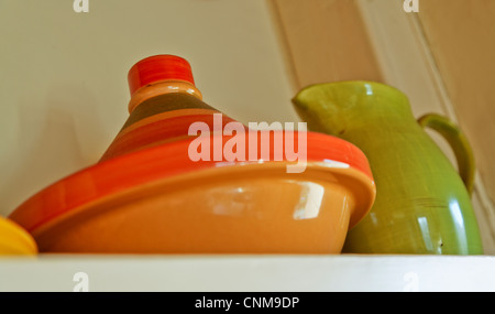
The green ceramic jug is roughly 15cm across.
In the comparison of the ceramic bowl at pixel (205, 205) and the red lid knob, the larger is the ceramic bowl.
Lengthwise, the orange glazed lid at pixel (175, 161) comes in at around 23cm.
